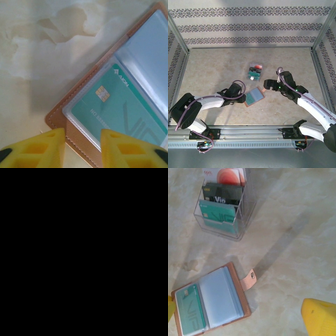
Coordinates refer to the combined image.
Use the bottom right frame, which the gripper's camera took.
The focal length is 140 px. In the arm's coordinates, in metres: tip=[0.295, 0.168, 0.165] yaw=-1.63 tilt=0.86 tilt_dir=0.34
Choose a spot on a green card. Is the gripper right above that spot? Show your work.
Green card: pixel (217, 217)
Going straight down, the gripper lands at: (272, 301)
Gap right in the picture ≈ -0.086 m
Gap up in the picture ≈ 0.161 m
Picture right, in the arm's axes = (cos(yaw), sin(yaw)) = (cos(-1.63), sin(-1.63)) = (-0.059, -0.998)
Picture up, in the arm's axes = (-sin(yaw), cos(yaw)) = (0.998, -0.059)
Move = gap right * picture right + gap up * picture up = -0.086 * (-0.059, -0.998) + 0.161 * (0.998, -0.059) = (0.166, 0.076) m
Goal = tip + move = (0.295, 0.168) + (0.166, 0.076) = (0.461, 0.244) m
Distance to move = sqrt(0.166^2 + 0.076^2) = 0.183 m
Lined up (within 0.02 m)? 0.183 >= 0.02, so no
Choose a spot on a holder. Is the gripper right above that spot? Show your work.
Holder: pixel (216, 302)
Going straight down, the gripper lands at: (272, 301)
Gap right in the picture ≈ -0.101 m
Gap up in the picture ≈ -0.001 m
Picture right, in the arm's axes = (cos(yaw), sin(yaw)) = (cos(-1.63), sin(-1.63)) = (-0.059, -0.998)
Picture up, in the arm's axes = (-sin(yaw), cos(yaw)) = (0.998, -0.059)
Move = gap right * picture right + gap up * picture up = -0.101 * (-0.059, -0.998) + (-0.001) * (0.998, -0.059) = (0.005, 0.101) m
Goal = tip + move = (0.295, 0.168) + (0.005, 0.101) = (0.300, 0.269) m
Distance to move = sqrt(0.005^2 + 0.101^2) = 0.101 m
Lined up (within 0.02 m)? 0.101 >= 0.02, so no
